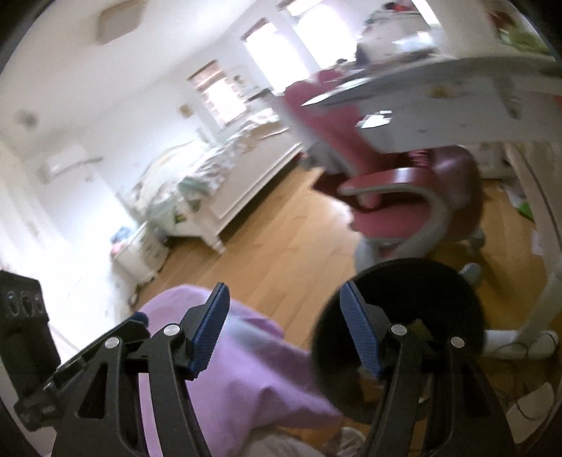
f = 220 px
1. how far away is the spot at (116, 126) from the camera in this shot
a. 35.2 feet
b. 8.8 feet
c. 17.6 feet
b
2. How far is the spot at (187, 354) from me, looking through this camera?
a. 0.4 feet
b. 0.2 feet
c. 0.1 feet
b
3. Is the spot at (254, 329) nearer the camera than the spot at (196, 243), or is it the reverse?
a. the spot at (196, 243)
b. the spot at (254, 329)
b
